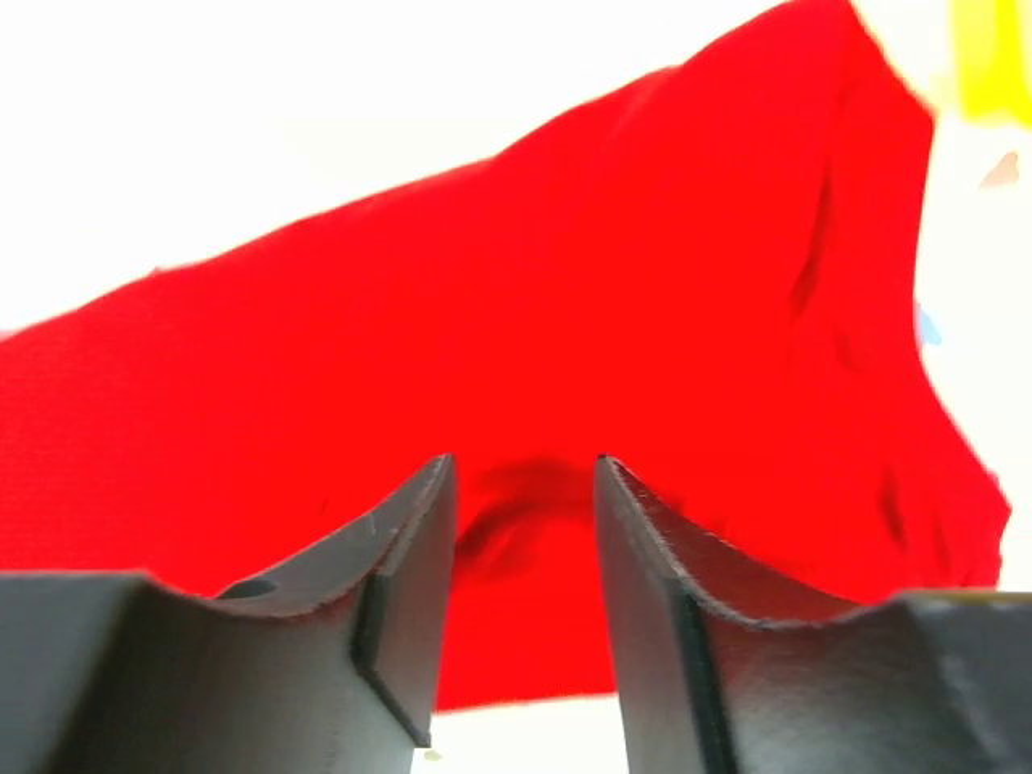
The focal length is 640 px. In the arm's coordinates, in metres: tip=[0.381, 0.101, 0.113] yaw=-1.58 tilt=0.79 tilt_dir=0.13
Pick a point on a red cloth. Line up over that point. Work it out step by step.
Red cloth: at (668, 286)
Where the gripper would land: (559, 421)
Gap right in the picture ≈ 0.039 m
Gap up in the picture ≈ 0.049 m
Picture right, in the arm's axes = (cos(yaw), sin(yaw)) = (cos(-1.58), sin(-1.58)) = (-0.009, -1.000)
Picture up, in the arm's axes = (-sin(yaw), cos(yaw)) = (1.000, -0.009)
Move = gap right * picture right + gap up * picture up = 0.039 * (-0.009, -1.000) + 0.049 * (1.000, -0.009) = (0.049, -0.039) m
Target = tip + move = (0.381, 0.101) + (0.049, -0.039) = (0.430, 0.062) m
Length of the move = sqrt(0.049^2 + (-0.039)^2) = 0.063 m
Lined up already (within 0.02 m)? 0.063 >= 0.02, so no
